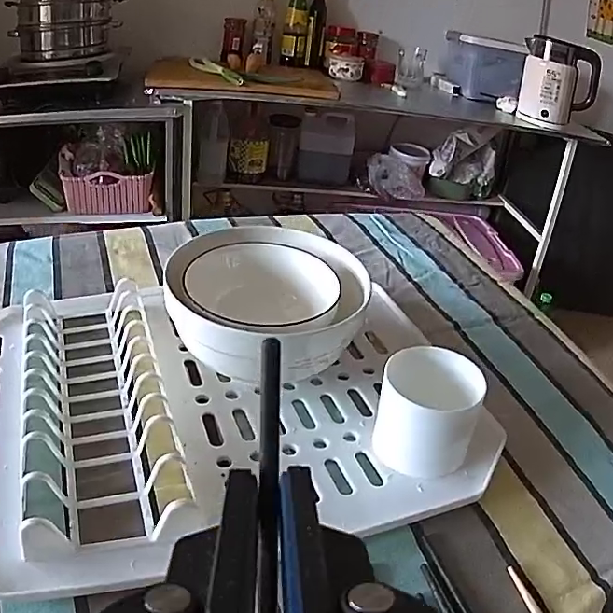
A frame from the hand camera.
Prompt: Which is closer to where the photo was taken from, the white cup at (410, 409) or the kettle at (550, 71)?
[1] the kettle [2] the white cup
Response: 2

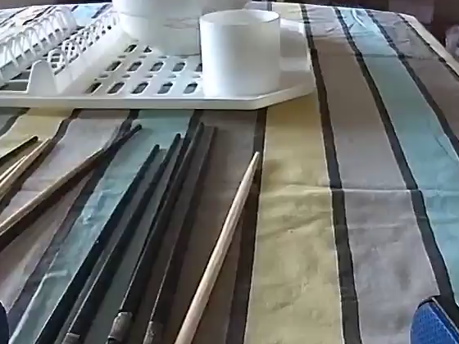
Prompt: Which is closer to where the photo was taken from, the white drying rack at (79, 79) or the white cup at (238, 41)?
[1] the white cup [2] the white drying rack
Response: 1

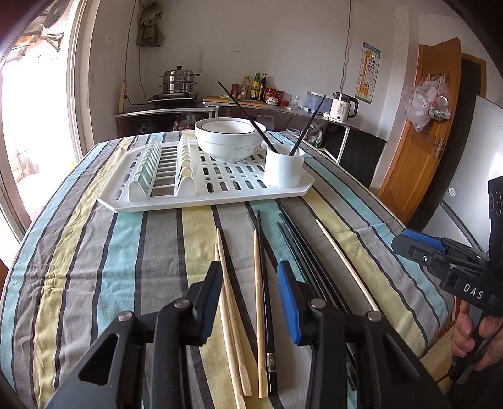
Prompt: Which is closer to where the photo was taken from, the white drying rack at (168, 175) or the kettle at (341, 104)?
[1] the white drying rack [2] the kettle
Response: 1

